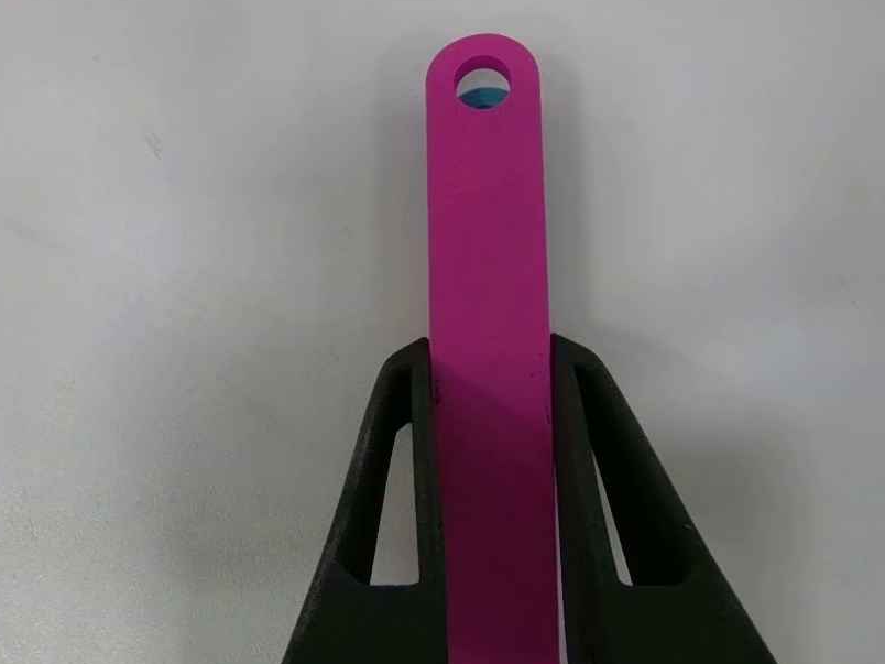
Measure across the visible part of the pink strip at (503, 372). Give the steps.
Physical span ≈ 1.9 cm
Edge pixels: (431, 376), (551, 371)
Span in the image = √((551 - 431)² + (376 - 371)²) = 120 px
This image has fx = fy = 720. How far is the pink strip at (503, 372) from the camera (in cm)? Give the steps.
Depth = focal length · physical span / span in the image = 720 · 1.9 / 120 = 11.4 cm
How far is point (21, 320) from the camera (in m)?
0.12
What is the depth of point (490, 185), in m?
0.12
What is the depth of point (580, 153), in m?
0.14
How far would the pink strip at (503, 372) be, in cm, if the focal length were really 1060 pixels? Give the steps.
Depth = focal length · physical span / span in the image = 1060 · 1.9 / 120 = 16.8 cm
